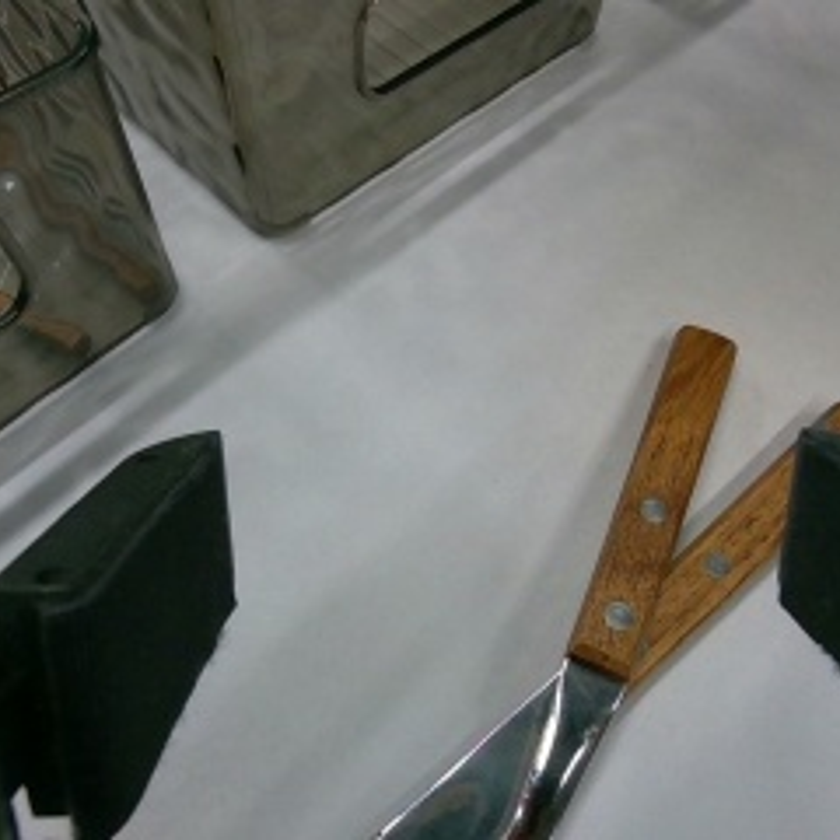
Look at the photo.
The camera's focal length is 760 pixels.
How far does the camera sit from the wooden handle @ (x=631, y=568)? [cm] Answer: 15.9
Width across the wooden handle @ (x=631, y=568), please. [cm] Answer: 1.4
